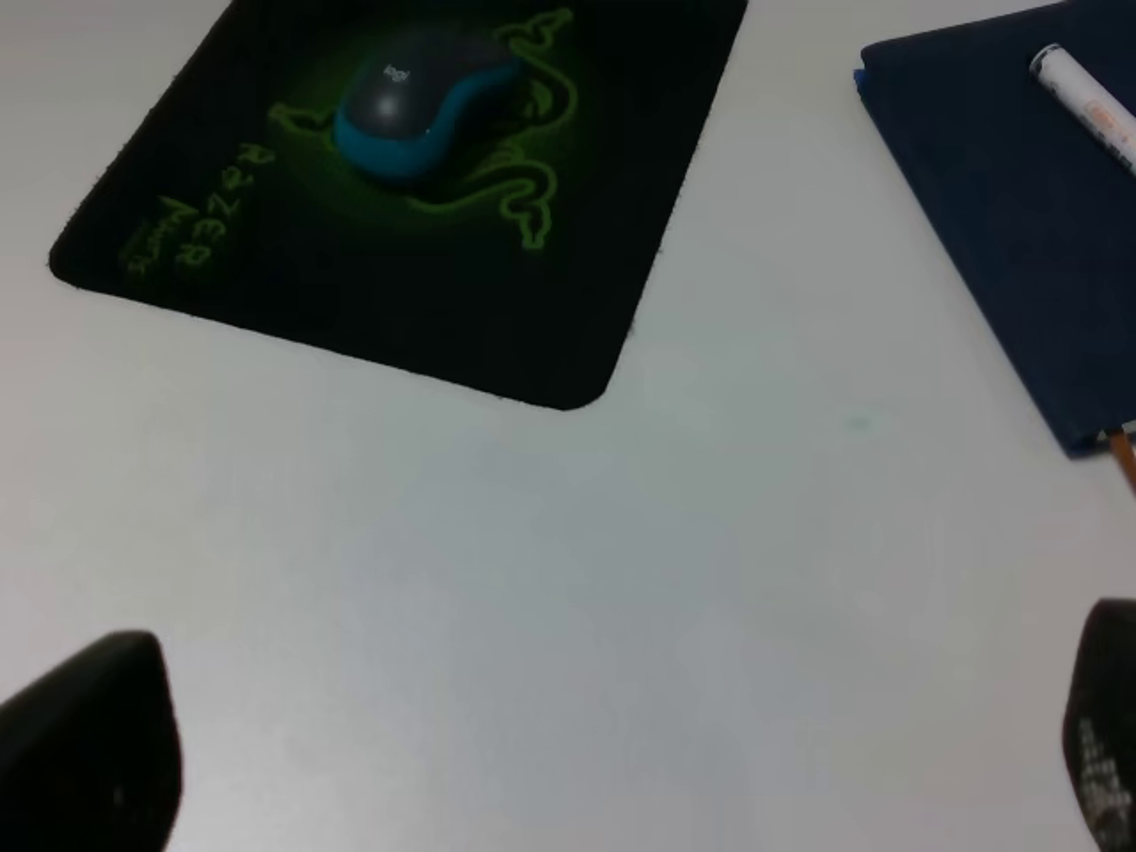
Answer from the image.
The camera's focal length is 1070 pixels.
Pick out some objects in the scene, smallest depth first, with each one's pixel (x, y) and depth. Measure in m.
dark blue notebook: [1037, 219], 0.431 m
black mouse pad: [520, 270], 0.444 m
blue computer mouse: [400, 118], 0.449 m
white marker pen: [1065, 78], 0.457 m

